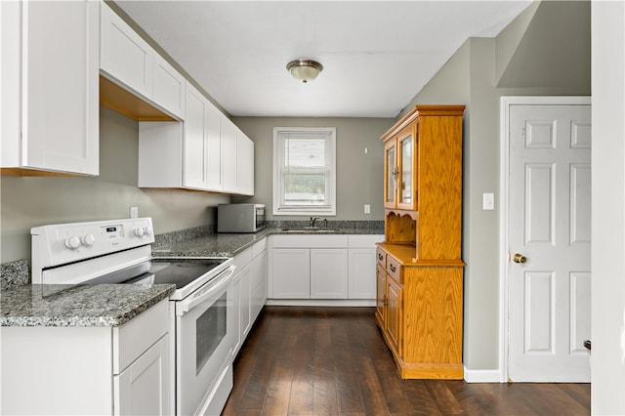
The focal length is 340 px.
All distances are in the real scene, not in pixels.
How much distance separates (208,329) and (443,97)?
8.25 feet

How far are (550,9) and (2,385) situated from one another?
9.92 feet

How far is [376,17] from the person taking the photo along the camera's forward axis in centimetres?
211

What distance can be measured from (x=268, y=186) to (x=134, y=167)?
2437mm

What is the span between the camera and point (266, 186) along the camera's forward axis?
462 cm

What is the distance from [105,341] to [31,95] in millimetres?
810

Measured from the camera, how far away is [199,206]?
3533 mm

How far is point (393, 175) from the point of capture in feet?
10.3

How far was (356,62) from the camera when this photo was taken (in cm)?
280

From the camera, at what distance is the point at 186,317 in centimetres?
152

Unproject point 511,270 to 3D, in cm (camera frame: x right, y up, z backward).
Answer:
(139, -44, -236)

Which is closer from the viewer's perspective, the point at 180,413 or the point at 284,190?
the point at 180,413

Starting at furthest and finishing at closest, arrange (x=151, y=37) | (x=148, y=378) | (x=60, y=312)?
(x=151, y=37) → (x=148, y=378) → (x=60, y=312)

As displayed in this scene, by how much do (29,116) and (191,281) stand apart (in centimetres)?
92

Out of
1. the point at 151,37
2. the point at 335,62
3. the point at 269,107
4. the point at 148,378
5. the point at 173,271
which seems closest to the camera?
the point at 148,378

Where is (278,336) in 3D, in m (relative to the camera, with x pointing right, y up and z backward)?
(-0.31, -1.20, -3.15)

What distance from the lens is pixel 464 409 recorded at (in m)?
2.05

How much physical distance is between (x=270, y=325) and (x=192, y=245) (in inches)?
49.5

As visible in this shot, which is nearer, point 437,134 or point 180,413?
point 180,413

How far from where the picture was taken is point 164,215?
106 inches

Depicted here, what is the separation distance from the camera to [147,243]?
2209 millimetres

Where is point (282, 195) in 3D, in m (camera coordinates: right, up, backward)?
(-0.41, 0.17, -4.65)

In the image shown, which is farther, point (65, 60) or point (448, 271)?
point (448, 271)
